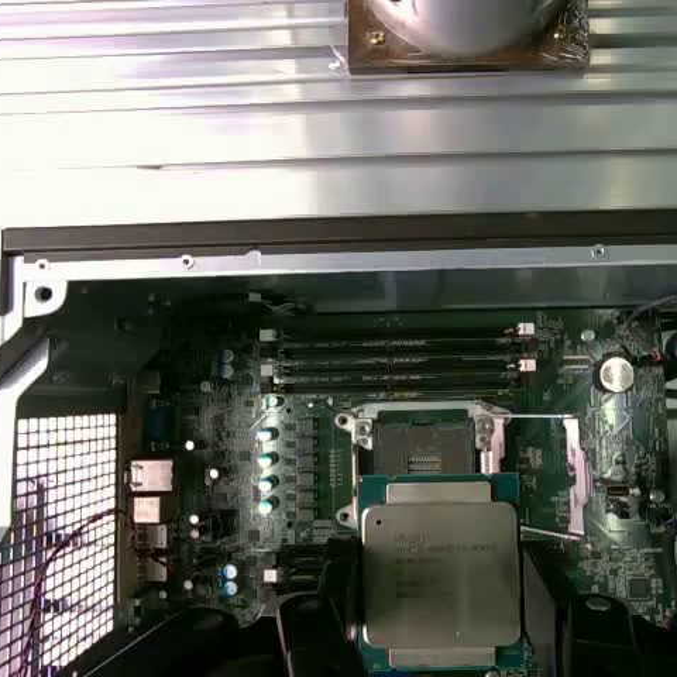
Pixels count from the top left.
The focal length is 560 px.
Operator: Is the coin battery at (615, 373) too wide for a 0.0097 m grip?
[1] Yes
[2] No
Robot: 1
Operator: Taking the coin battery at (615, 373) as reference, does the green motherboard at (226, 467) lie to the right or left of it in the picture?
[1] right
[2] left
Robot: 2
Operator: The cpu cover at (556, 473) is where the green motherboard at (226, 467) has to end up. Which way does it move, left or right?
[1] left
[2] right
Robot: 2
